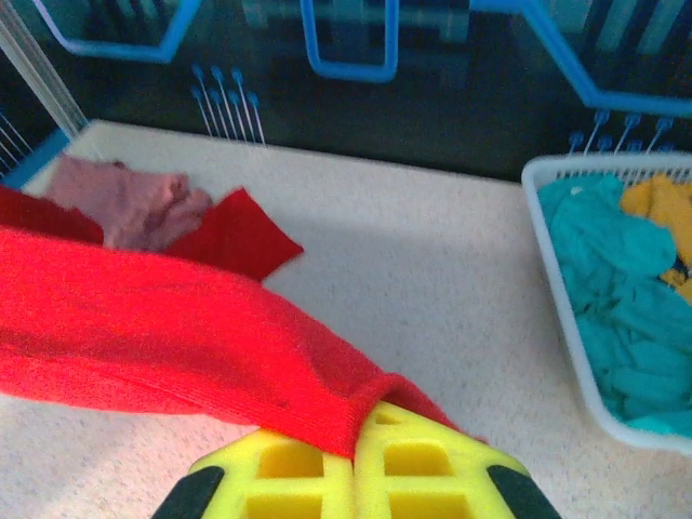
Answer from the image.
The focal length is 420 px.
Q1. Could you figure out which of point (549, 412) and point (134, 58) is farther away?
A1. It would be point (134, 58).

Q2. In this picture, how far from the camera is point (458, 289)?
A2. Around 553 mm.

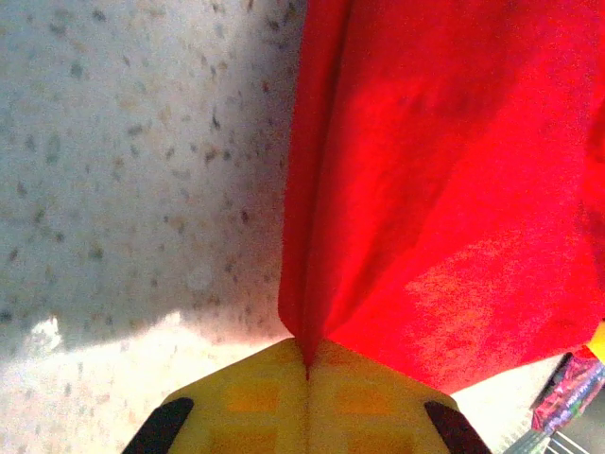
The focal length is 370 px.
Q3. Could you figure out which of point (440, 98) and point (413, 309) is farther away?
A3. It would be point (413, 309).

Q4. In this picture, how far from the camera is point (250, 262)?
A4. Around 103 mm.

